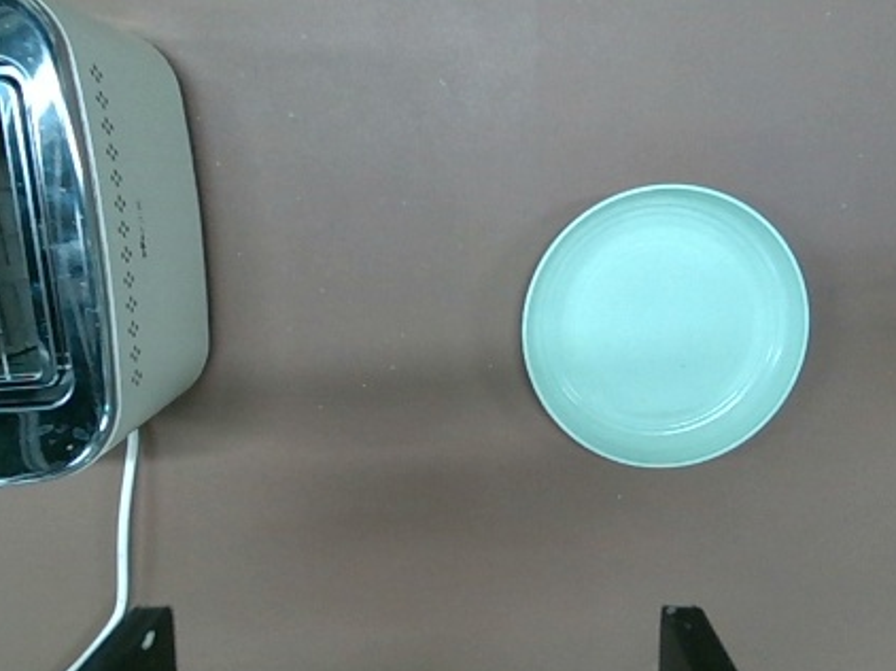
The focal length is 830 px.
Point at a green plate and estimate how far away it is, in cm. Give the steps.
Location: (665, 319)
Endpoints: (523, 325), (807, 325)
Size in pixels = 807 - 523 = 284 px
Real size ~ 19.8 cm
Distance from the camera = focal length * real size / size in pixels = 830 * 19.8 / 284 = 57.9 cm
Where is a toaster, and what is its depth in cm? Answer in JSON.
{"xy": [32, 124], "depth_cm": 38.4}
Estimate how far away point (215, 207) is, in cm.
57.1
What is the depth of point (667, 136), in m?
0.568
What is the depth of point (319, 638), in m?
0.621
